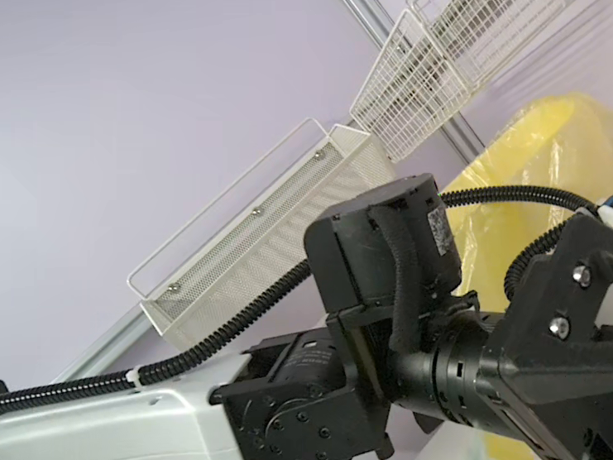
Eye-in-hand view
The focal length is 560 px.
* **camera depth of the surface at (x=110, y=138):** 0.831 m
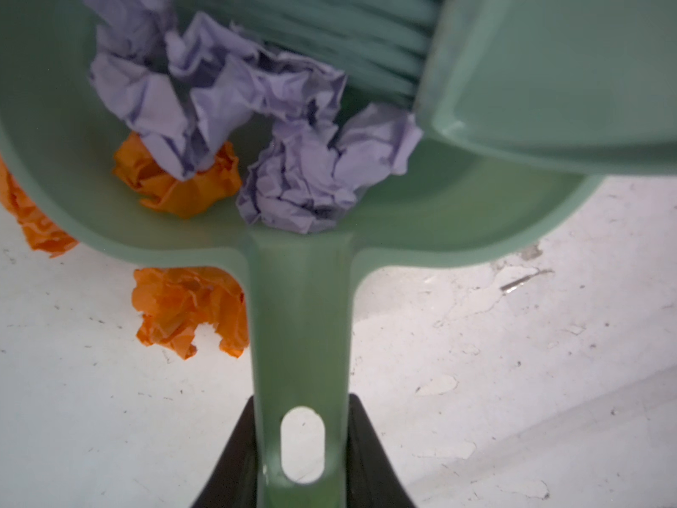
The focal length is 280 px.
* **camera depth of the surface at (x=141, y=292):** 0.096 m
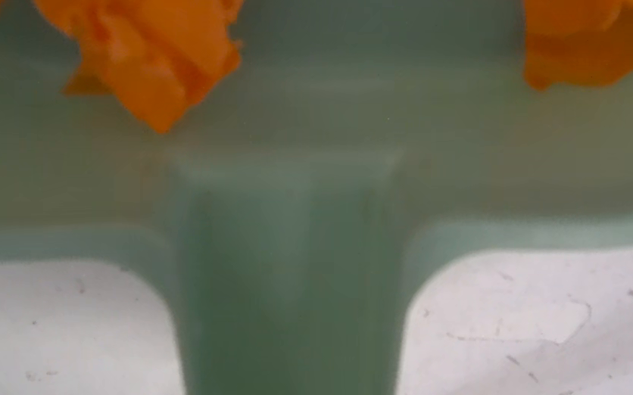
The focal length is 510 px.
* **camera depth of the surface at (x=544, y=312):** 0.118 m
